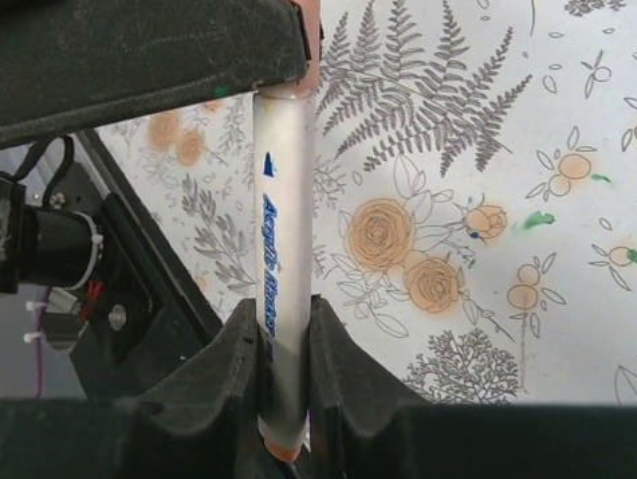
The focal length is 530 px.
As the crow flies, the spot at (12, 385) to the white-barrelled pen at (283, 224) is 499mm.
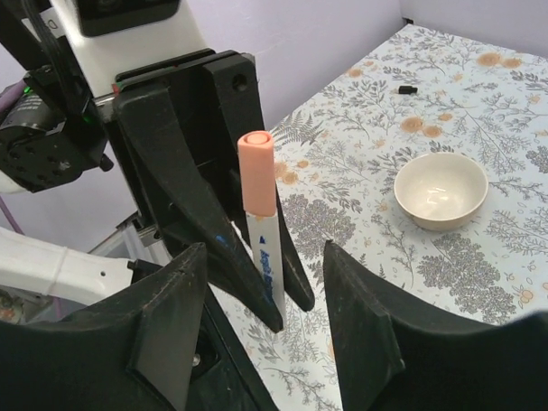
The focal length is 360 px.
As the crow flies, the spot at (268, 84) to the spot at (113, 301) is 746mm.
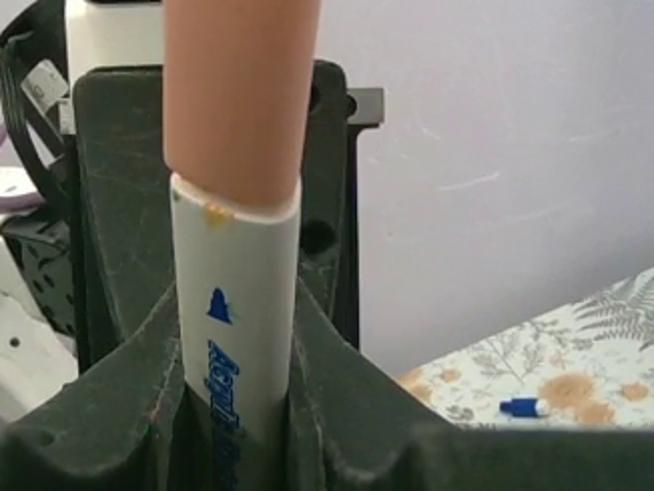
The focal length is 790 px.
As the crow flies, the orange-pink pen cap at (247, 3) to the white pen at (245, 361) is 44mm.
